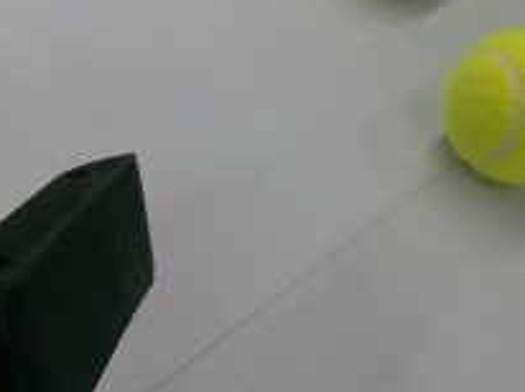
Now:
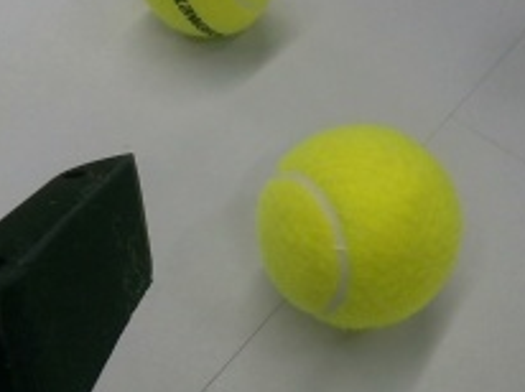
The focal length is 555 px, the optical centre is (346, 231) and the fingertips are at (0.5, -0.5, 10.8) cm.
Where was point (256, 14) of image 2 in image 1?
out of view
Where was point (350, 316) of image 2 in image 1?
[511, 162]
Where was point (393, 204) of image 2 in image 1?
out of view
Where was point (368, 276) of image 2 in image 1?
out of view
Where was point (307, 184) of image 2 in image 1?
[496, 55]
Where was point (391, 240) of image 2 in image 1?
out of view
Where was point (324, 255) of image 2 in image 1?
[505, 103]
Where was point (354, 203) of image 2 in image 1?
out of view
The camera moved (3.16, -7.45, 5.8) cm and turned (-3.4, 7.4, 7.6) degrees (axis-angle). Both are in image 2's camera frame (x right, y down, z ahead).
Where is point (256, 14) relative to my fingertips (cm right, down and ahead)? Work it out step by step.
Same point in image 1: out of view, so can't triangulate
Estimated depth ≈ 25.9 cm
Right of the camera = (x − centre x) × depth / focal length = (256 − 346) × 25.9 / 555 = -4.2 cm
Down from the camera = (y − centre y) × depth / focal length = (14 − 231) × 25.9 / 555 = -10.1 cm
Offset = (right, down, depth) − fingertips = (-4.2, -10.1, 25.9) − (0.5, -0.5, 10.8) = (-4.7, -9.6, 15.1) cm
If I closed now, would that point be between the fingertips? no
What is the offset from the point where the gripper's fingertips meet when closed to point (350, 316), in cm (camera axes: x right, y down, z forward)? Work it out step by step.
Same point in image 1: (511, 162)
Lens distortion: small
With the camera's turn undone = (511, 162) rotated by (3.4, -7.4, -7.6) degrees = (424, 115)
Disparity in y = 115 − 316 = -201 px
Pixels from centre = 115 − 231 = -116 px
Depth = (focal length × move down − pixels from centre × move ahead) / disparity = (555 × (-7.45) − (-116) × 5.8) / (-201) = (-4134.75 − (-672.8)) / (-201) = -3461.95 / (-201) = 17.2 cm
Right of the camera = (x − centre x) × depth / focal length = (350 − 346) × 17.2 / 555 = 0.1 cm
Down from the camera = (y − centre y) × depth / focal length = (316 − 231) × 17.2 / 555 = 2.6 cm
Offset = (right, down, depth) − fingertips = (0.1, 2.6, 17.2) − (0.5, -0.5, 10.8) = (-0.4, 3.1, 6.4) cm
If I closed now, would that point be between the fingertips? no
